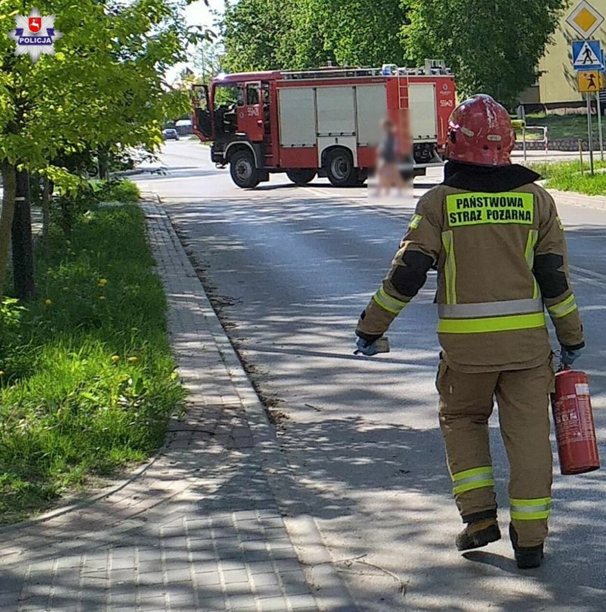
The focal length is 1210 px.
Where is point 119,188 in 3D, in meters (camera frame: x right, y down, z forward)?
(-4.44, -2.84, 29.27)

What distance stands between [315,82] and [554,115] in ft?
174

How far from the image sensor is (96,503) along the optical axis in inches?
230

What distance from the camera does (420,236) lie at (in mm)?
4777

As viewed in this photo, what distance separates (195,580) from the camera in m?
4.81

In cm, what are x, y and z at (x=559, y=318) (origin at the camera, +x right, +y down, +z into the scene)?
(104, 5, 490)

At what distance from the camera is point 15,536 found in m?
5.42

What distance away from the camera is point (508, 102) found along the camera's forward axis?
46.2 metres

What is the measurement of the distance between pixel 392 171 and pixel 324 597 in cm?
250

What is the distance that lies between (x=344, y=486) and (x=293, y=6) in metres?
12.5

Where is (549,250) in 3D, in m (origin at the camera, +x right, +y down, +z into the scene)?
(0.98, -0.22, 4.81)

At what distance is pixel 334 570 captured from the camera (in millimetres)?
4953

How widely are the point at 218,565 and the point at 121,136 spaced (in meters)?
3.51

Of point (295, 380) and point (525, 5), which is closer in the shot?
point (295, 380)

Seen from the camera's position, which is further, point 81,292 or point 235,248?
point 235,248

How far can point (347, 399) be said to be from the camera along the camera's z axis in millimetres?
8234

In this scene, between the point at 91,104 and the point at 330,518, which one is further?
the point at 91,104

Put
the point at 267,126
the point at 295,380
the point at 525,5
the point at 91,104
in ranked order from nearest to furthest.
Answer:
the point at 91,104
the point at 295,380
the point at 267,126
the point at 525,5

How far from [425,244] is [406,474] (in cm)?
192

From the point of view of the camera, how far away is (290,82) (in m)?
10.3

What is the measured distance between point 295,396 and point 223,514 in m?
2.86

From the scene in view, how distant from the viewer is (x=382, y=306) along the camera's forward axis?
16.2 feet

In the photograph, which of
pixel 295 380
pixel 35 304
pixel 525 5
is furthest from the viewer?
pixel 525 5
